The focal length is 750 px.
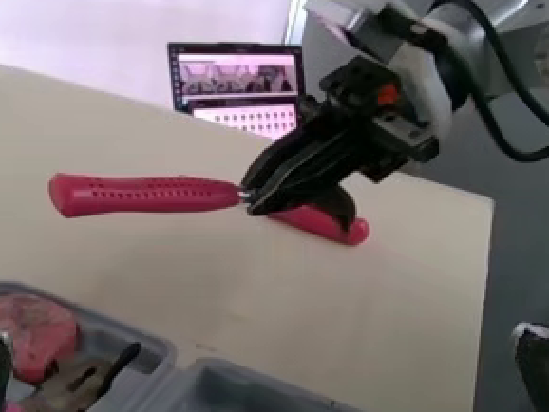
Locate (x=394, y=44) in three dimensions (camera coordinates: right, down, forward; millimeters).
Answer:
(60, -80, 393)

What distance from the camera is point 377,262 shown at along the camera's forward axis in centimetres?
56.9

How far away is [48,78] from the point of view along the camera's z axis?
0.883 m

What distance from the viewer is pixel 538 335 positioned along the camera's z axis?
0.102 metres

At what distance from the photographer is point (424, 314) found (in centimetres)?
50.6

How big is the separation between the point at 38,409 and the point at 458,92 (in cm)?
27.0

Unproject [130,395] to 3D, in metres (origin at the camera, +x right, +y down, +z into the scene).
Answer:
(-0.067, 0.089, 0.335)

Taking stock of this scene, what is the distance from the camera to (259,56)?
1211mm

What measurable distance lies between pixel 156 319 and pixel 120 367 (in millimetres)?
98

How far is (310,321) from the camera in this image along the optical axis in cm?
46.6

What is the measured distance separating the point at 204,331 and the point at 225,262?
97mm

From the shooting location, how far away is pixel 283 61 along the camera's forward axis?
124.0cm

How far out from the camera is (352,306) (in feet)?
1.626

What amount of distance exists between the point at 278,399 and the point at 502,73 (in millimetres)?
217

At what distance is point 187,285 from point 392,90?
0.180 meters

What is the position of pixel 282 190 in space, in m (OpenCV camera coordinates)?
(0.004, -0.007, 0.414)

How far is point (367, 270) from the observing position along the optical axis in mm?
555

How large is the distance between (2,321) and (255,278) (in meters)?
0.190
